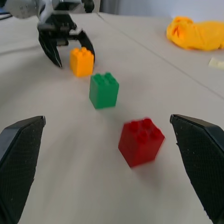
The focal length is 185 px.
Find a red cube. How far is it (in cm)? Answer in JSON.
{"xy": [141, 141], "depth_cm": 18.1}
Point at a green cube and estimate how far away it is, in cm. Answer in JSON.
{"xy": [104, 90], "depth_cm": 25.3}
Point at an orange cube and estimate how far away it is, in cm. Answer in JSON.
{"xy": [82, 61], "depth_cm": 31.7}
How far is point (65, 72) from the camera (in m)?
0.342
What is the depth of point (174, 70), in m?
0.404
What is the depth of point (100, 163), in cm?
19.5
